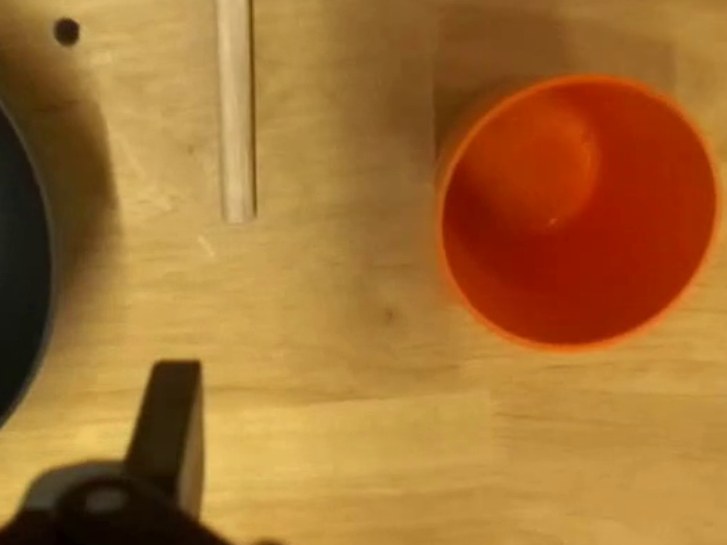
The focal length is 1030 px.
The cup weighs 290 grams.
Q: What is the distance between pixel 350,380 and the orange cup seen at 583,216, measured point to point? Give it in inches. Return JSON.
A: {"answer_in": 4.0}
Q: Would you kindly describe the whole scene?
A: An empty orange cup sits on the right of a light wooden surface, seen from above. A thin pale wooden stick comes in from the top edge, and part of a dark, rounded object shows at the left. A dark gripper is partly visible at the lower left.
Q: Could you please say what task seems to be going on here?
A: A gripper is held over items on a wooden surface, but the exact task isn't clear.
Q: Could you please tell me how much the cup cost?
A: The photo can't show its price.
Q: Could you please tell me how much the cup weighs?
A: 290 grams
